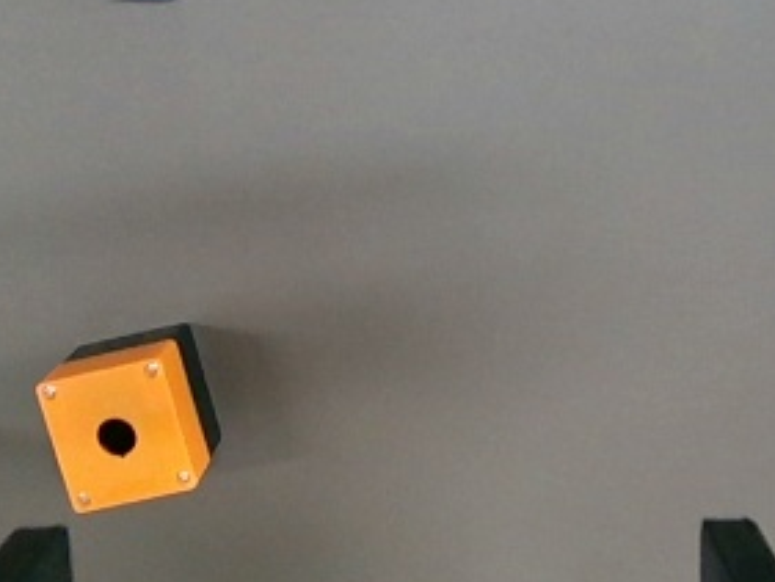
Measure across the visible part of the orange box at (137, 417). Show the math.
Physical size ≈ 8.8 cm
Edge pixels: (53, 442), (209, 397)
Apparent size = √((209 − 53)² + (442 − 397)²) = 162 px
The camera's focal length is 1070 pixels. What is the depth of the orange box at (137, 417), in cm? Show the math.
Distance = focal length × physical size ÷ apparent size = 1070 × 8.8 ÷ 162 = 58.1 cm
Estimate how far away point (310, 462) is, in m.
0.652
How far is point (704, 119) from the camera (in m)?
0.615
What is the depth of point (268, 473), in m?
0.654
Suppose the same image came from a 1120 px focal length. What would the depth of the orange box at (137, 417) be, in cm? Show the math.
Distance = focal length × physical size ÷ apparent size = 1120 × 8.8 ÷ 162 = 60.8 cm
